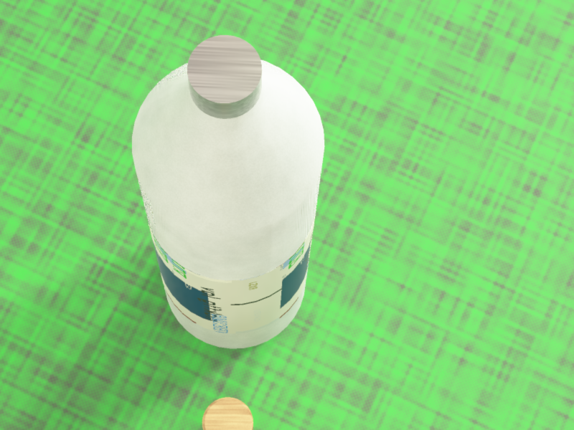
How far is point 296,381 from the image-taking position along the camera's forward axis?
2.615 ft

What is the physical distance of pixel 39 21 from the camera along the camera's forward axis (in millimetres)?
870

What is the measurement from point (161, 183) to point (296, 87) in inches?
3.02

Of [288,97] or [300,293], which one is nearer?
[288,97]

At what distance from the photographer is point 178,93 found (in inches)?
21.92

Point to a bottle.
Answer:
(230,190)

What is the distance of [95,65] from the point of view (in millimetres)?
861

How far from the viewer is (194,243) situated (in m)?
0.61

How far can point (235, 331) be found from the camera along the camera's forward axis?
76.0 cm

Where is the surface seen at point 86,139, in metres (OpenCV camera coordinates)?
(-0.130, -0.049, 0.844)

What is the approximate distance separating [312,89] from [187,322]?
183mm

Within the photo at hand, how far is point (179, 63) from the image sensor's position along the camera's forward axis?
863 millimetres

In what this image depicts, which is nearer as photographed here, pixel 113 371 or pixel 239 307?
pixel 239 307

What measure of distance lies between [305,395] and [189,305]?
108mm

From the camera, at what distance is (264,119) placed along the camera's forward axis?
0.55 m

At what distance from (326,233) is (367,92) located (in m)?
0.10

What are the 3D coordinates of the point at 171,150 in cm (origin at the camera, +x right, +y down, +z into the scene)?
(-5.0, -2.8, 56.4)

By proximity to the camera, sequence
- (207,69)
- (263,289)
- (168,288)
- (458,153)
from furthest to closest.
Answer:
(458,153) → (168,288) → (263,289) → (207,69)
